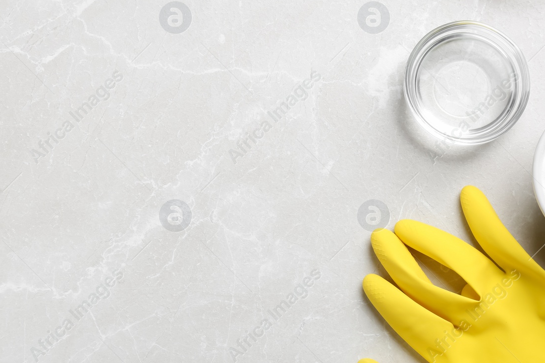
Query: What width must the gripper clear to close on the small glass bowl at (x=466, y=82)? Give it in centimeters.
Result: For the small glass bowl at (x=466, y=82), the width is 7.9 centimeters.
